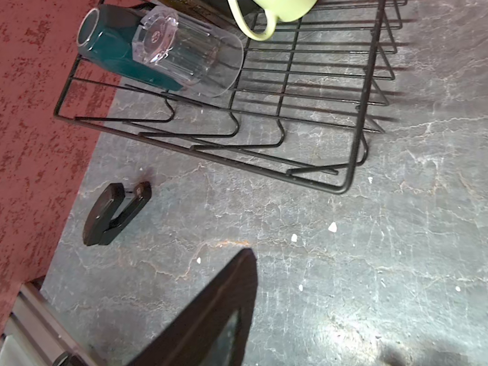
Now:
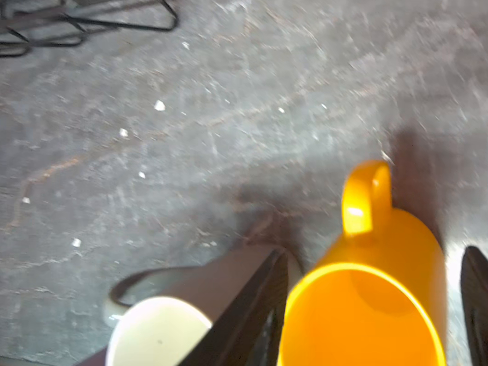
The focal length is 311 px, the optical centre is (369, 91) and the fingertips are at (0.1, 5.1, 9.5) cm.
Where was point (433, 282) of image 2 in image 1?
out of view
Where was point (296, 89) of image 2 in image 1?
[478, 273]
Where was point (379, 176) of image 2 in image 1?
out of view
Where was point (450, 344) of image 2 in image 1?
out of view
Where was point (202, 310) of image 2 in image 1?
out of view
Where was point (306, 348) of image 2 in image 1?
out of view
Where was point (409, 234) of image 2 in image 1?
out of view
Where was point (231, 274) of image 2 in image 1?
out of view
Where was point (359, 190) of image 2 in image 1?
out of view
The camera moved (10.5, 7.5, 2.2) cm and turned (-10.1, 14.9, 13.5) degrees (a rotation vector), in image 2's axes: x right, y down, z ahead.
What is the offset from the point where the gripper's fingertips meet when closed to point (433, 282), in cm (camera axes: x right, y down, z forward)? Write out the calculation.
Same point in image 1: out of view, so can't triangulate
Depth by eye ≈ 16.7 cm
Right of the camera ≈ 3.4 cm
Down from the camera ≈ 9.6 cm
From the fingertips = (right, down, depth) − fingertips = (3.4, 9.6, 16.7) − (0.1, 5.1, 9.5) = (3.3, 4.5, 7.2) cm
If I closed now, would that point be between the fingertips? no
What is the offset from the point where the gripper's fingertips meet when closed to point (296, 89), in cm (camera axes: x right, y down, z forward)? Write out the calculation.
Same point in image 1: (478, 273)
Lens distortion: small
With the camera's turn undone = (478, 273) rotated by (10.1, -14.9, -13.5) degrees = (417, 180)
Shift in x = 417 − 296 = 121 px
Pixels from centre = 417 − 369 = 48 px
Depth = (focal length × move right − pixels from centre × move ahead) ÷ shift = (311 × 10.5 − 48 × 2.2) ÷ 121 = (3265.5 − 105.6) ÷ 121 = 3159.9 ÷ 121 = 26.1 cm
Right of the camera = (x − centre x) × depth ÷ focal length = (296 − 369) × 26.1 ÷ 311 = -6.1 cm
Down from the camera = (y − centre y) × depth ÷ focal length = (89 − 91) × 26.1 ÷ 311 = -0.2 cm
From the fingertips = (right, down, depth) − fingertips = (-6.1, -0.2, 26.1) − (0.1, 5.1, 9.5) = (-6.2, -5.3, 16.6) cm
If I closed now, would that point be between the fingertips? no
